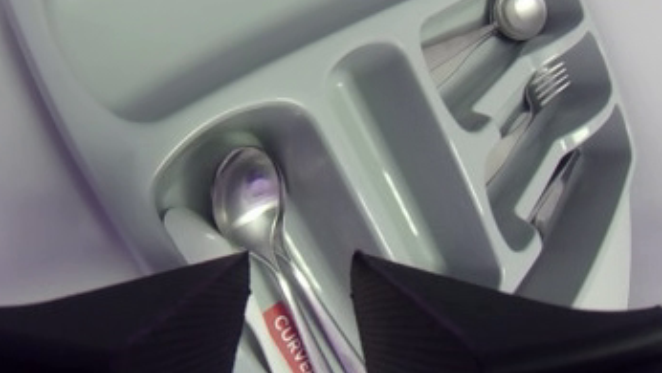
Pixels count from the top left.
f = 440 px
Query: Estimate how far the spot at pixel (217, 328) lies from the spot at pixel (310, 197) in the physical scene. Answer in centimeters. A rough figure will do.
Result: 8 cm
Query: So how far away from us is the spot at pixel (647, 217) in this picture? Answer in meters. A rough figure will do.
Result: The depth is 0.56 m.
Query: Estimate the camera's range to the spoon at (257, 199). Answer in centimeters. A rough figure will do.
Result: Approximately 14 cm.
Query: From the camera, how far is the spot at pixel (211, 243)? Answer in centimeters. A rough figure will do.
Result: I'd estimate 13 cm.
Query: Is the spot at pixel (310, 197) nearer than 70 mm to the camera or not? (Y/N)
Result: N
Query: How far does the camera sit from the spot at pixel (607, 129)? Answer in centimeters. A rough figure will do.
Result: Around 32 cm.
